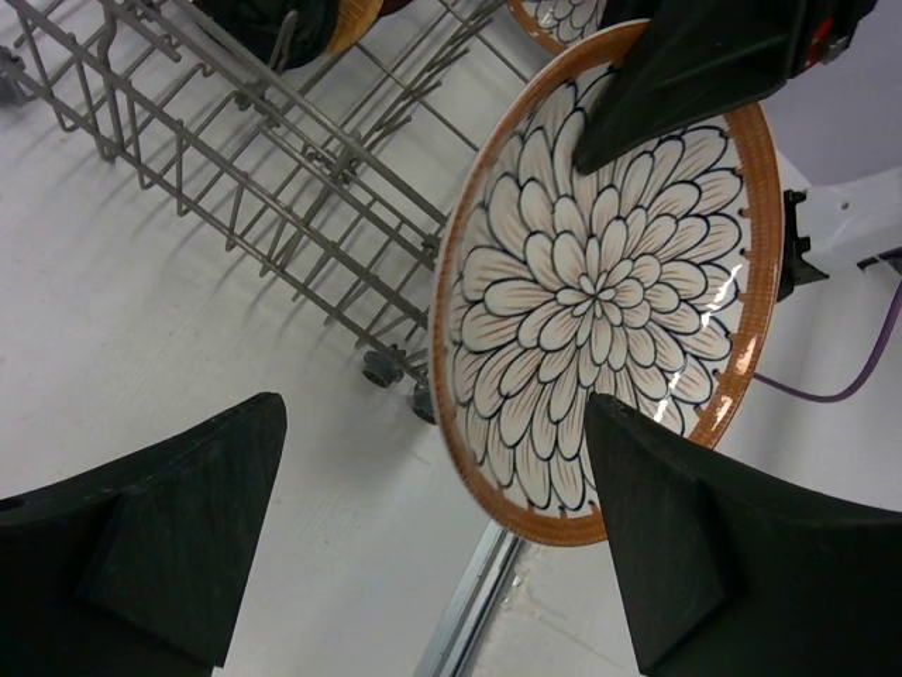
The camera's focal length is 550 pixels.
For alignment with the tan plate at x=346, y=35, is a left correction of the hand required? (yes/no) Yes
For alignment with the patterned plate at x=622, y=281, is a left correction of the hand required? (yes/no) No
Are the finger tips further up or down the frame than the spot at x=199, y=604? Up
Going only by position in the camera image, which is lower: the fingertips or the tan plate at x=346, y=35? The fingertips
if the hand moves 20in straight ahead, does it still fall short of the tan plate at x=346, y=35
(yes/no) No
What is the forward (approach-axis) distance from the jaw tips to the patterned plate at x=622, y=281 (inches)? 3.8in
